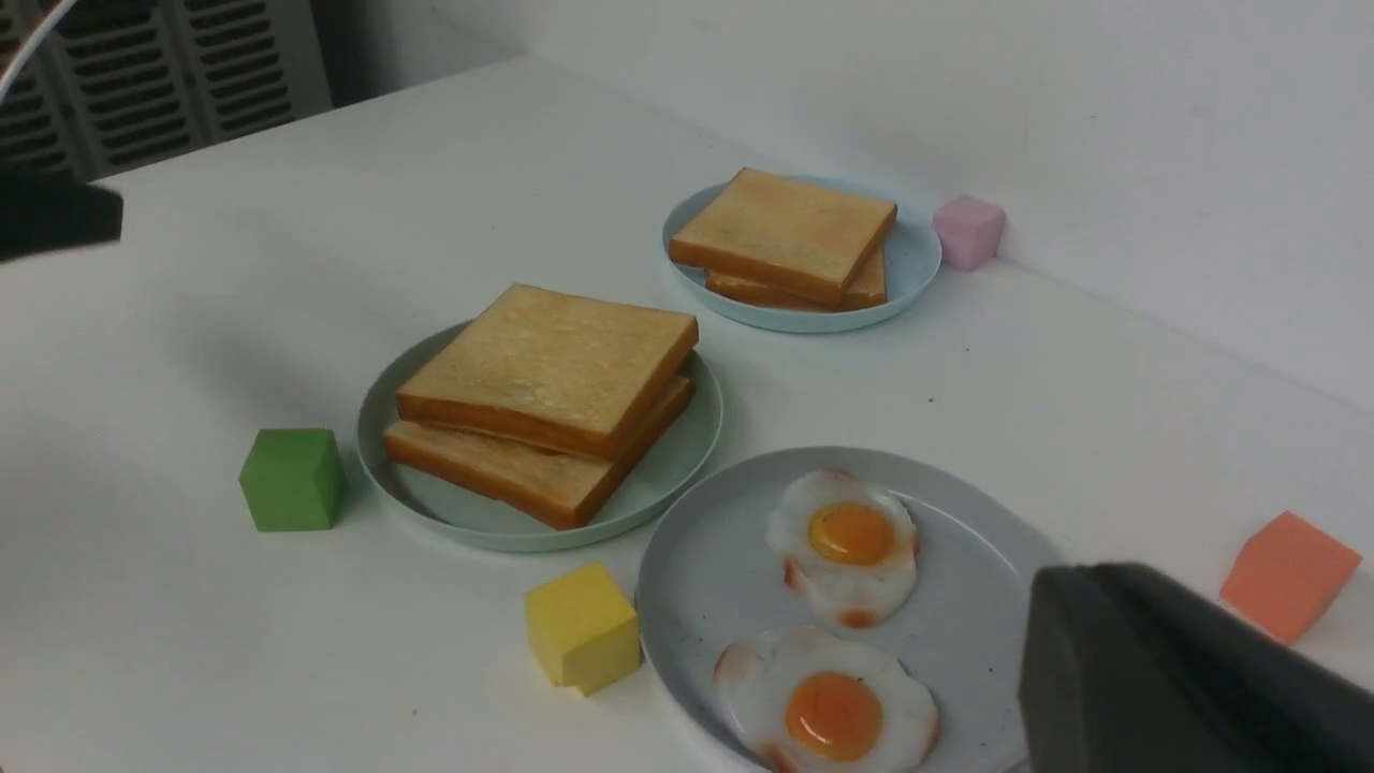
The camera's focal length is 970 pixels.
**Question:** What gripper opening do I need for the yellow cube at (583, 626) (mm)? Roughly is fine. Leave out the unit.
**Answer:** 46

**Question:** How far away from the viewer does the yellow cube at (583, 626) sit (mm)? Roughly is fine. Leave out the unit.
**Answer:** 379

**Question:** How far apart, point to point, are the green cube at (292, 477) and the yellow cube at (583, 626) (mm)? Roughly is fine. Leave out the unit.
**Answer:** 163

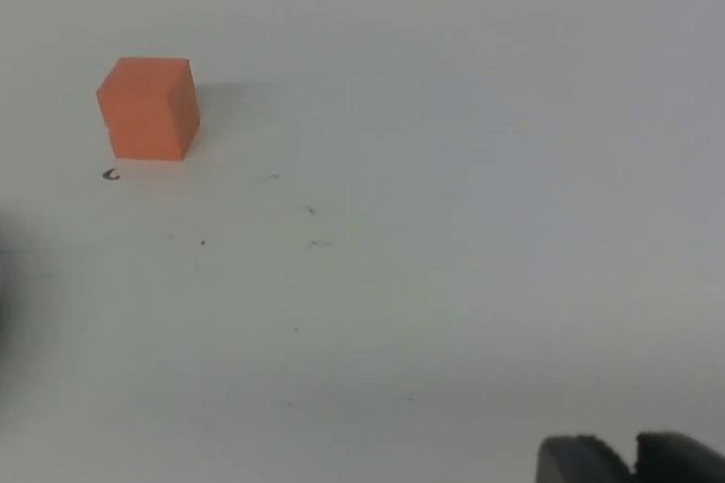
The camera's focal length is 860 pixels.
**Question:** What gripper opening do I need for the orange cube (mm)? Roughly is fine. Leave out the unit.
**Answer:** 49

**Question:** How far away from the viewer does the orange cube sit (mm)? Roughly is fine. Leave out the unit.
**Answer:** 391

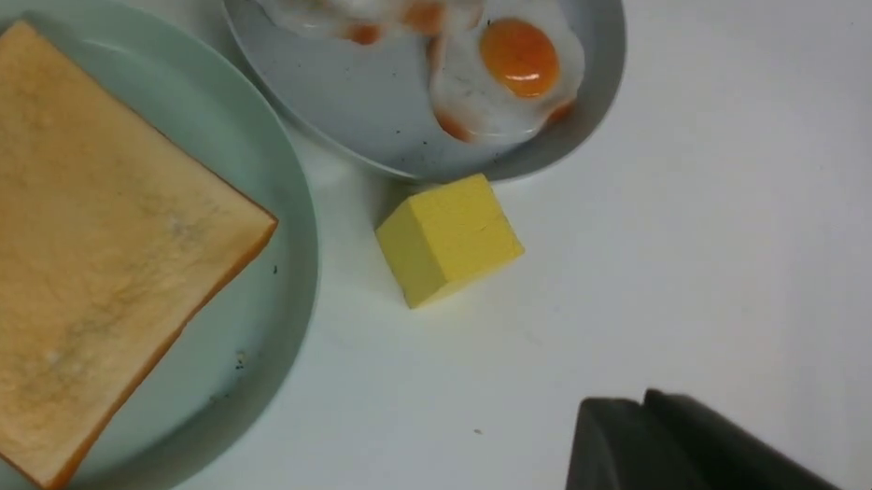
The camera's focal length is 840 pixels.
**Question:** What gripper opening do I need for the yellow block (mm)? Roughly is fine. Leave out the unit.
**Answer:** 47

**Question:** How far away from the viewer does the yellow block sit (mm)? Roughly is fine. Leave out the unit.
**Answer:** 301

